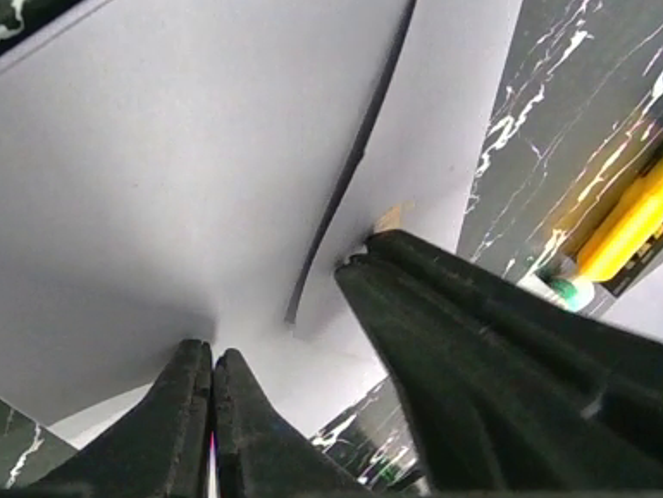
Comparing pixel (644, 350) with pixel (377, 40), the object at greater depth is pixel (644, 350).
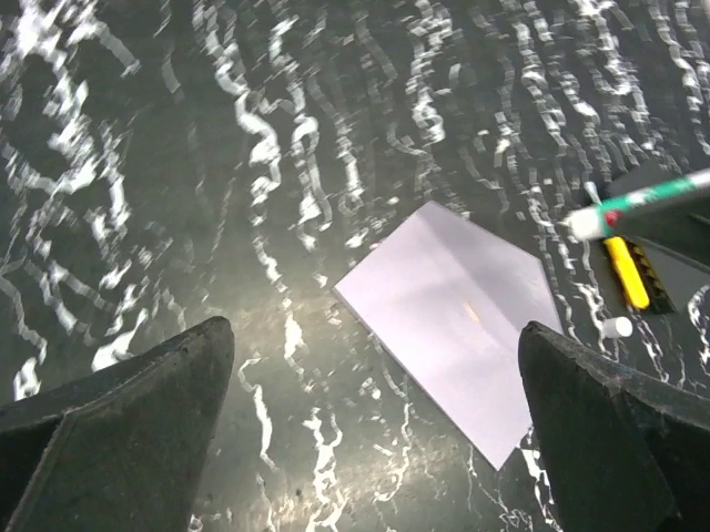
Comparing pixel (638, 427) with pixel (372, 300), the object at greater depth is pixel (372, 300).
